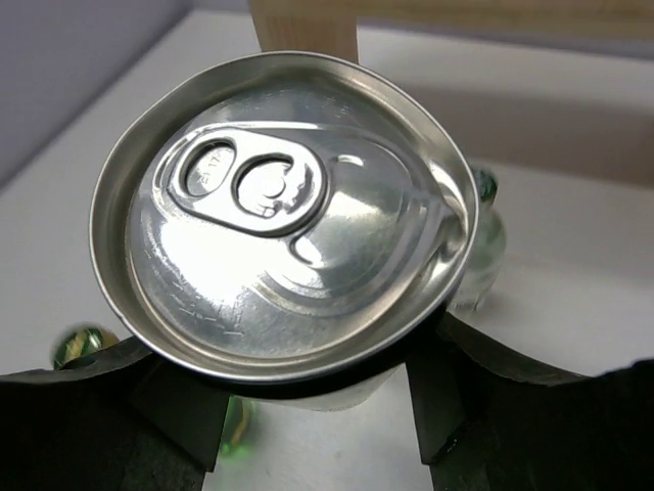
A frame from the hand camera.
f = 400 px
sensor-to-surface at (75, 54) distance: 59.6 cm
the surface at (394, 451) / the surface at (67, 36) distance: 69.1 cm
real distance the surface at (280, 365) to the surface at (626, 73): 62.9 cm
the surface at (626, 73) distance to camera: 51.7 cm
